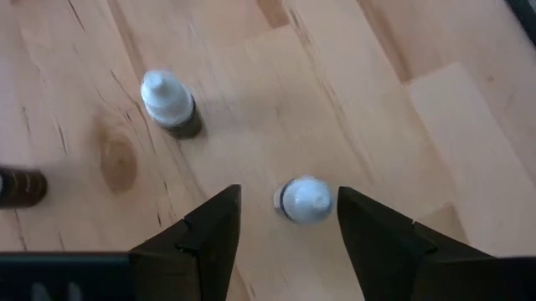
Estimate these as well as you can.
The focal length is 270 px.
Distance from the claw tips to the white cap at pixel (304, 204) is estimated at 1.7 cm.
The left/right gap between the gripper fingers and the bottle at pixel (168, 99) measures 4.6 cm to the left.
